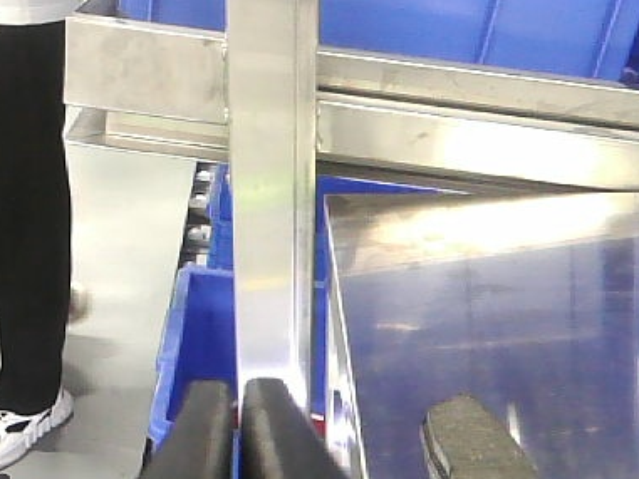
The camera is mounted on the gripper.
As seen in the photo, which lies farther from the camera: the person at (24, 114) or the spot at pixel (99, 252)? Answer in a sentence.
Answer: The more distant is the spot at pixel (99, 252).
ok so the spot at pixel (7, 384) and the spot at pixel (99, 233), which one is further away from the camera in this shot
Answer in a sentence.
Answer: I'd go with the spot at pixel (99, 233).
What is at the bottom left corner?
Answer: A white shoe
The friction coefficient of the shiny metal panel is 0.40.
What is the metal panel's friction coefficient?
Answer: 0.40
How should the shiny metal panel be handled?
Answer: Carefully, avoiding its edges
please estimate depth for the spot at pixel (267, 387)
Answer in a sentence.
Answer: It's roughly 11.1 cm from the lens.
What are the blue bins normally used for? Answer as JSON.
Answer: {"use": "storing and carrying items"}
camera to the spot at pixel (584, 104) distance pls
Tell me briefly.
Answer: Somewhere near 65.7 cm.
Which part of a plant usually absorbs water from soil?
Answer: The roots
